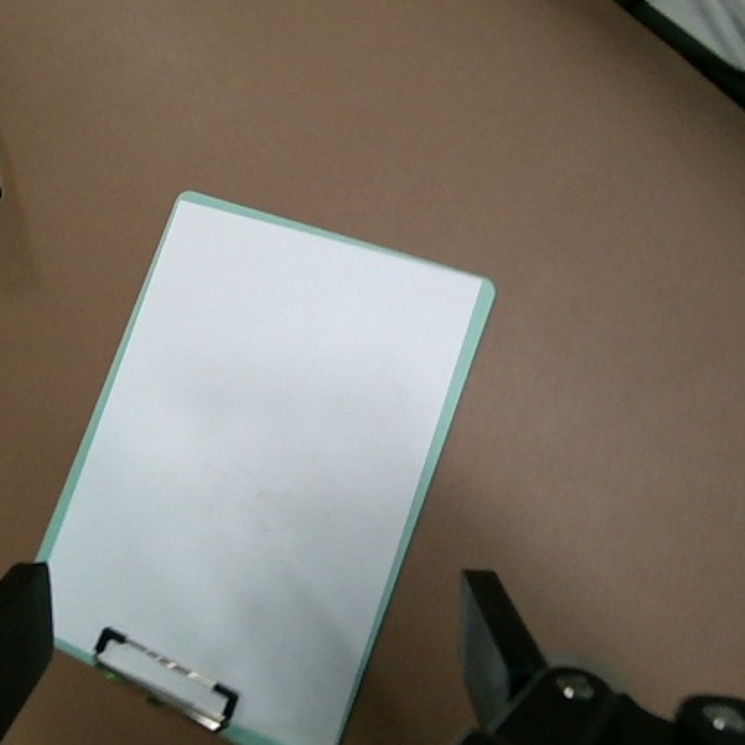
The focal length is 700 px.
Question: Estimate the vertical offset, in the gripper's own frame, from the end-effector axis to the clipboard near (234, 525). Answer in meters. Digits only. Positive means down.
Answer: 0.090

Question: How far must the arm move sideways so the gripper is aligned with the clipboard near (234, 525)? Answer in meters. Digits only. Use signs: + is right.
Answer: -0.032

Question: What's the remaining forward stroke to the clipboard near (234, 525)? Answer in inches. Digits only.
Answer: 10.1

